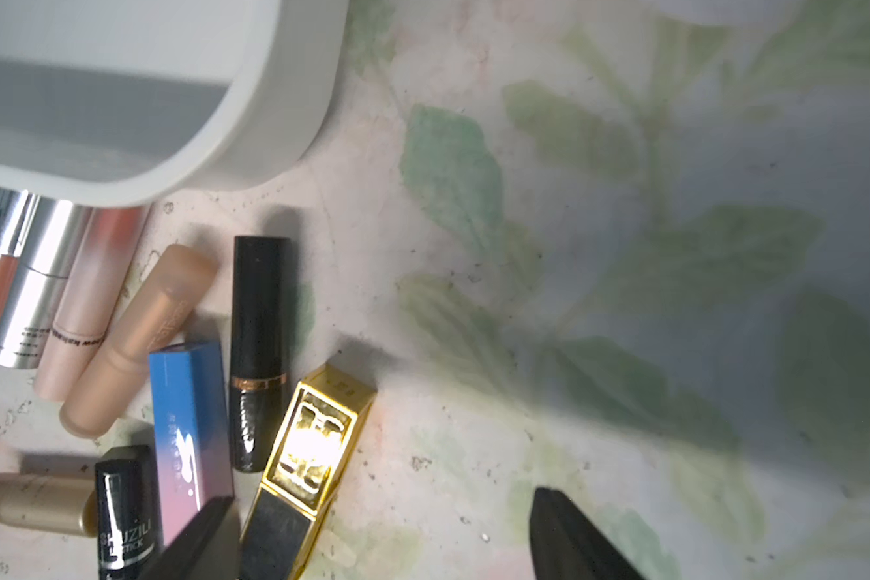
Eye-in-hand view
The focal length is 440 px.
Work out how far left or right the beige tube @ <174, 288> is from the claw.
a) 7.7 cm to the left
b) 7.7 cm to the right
a
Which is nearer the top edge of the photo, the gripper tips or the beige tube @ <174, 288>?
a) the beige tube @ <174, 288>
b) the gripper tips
a
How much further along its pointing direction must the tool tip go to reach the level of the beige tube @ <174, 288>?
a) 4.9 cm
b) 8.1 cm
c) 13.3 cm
b
